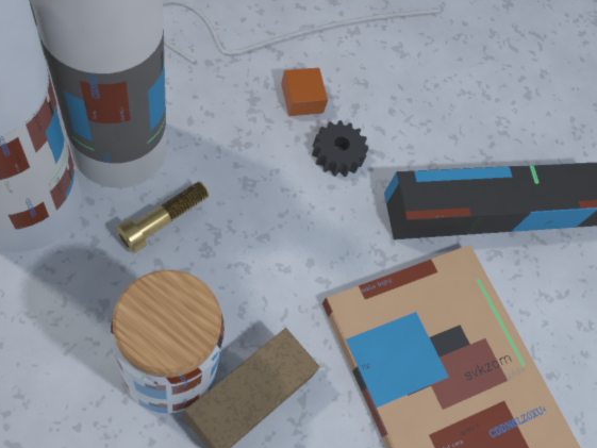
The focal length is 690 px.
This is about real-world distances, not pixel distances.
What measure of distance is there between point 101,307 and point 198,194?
4.44 inches

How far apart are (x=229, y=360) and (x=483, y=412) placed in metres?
0.192

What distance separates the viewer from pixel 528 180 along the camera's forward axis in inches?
22.59

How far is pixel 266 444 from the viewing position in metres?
0.490

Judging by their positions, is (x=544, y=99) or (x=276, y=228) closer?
(x=276, y=228)

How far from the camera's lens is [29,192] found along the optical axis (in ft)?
1.480

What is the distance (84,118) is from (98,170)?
71 mm

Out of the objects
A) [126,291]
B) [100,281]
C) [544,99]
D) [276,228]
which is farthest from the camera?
[544,99]

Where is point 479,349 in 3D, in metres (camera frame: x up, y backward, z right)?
(-0.096, -0.531, 0.139)

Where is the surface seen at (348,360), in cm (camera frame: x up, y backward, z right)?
(-10.3, -52.2, 3.8)

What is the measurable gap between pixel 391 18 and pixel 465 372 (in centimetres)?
35.1

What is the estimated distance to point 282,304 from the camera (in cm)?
53.6

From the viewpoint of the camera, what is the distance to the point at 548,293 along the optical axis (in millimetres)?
577

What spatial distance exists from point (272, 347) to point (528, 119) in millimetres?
341

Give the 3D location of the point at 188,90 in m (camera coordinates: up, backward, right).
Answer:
(0.116, -0.605, -0.096)

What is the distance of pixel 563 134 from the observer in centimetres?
65.0

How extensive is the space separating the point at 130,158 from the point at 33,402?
186 millimetres

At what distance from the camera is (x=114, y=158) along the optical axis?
1.681 feet

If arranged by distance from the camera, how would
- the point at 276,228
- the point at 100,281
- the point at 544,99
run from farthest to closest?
the point at 544,99 > the point at 276,228 > the point at 100,281

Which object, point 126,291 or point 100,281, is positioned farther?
point 100,281

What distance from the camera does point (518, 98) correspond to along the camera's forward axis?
2.165 ft

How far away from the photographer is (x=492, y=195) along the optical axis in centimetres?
56.2
